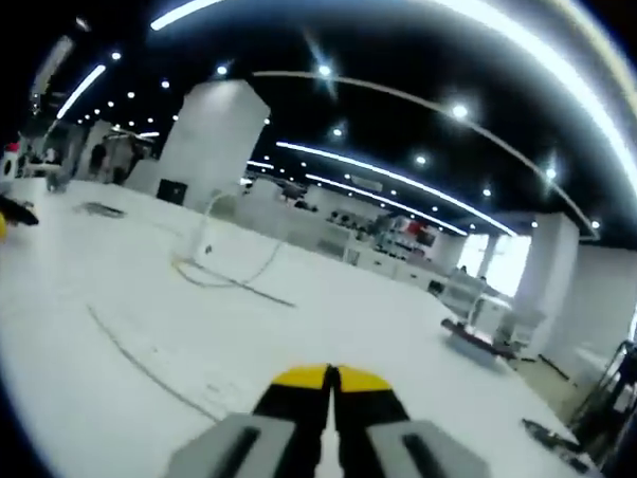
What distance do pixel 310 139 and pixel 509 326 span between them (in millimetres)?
5107

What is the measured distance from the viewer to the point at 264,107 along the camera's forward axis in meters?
3.466

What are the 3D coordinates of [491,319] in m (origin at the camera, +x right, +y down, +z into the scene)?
(2.104, 0.936, 1.970)

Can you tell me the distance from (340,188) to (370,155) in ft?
3.457

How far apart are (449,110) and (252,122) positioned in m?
3.063

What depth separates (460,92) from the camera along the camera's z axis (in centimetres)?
187.9

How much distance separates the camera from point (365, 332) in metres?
0.314

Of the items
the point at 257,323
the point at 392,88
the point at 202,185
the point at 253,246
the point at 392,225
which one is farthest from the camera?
the point at 392,225

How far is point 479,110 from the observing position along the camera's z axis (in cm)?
196.7

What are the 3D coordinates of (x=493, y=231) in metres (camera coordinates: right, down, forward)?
(4.531, -0.324, 4.491)

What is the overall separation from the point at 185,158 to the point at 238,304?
11.163ft

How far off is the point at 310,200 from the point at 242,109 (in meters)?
2.656

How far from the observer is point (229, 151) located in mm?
3152

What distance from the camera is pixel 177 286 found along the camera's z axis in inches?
10.02

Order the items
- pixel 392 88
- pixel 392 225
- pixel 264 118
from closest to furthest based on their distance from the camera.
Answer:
1. pixel 392 88
2. pixel 264 118
3. pixel 392 225

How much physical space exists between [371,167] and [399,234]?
1661 millimetres

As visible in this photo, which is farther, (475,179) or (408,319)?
(475,179)

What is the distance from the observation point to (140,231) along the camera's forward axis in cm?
40.7

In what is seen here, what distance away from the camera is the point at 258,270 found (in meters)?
0.452

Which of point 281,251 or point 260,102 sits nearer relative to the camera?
point 281,251

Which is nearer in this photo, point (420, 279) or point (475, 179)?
point (420, 279)

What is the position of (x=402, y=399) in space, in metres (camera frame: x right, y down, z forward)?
(0.084, 0.160, 0.169)

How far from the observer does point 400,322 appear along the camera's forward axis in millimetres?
405
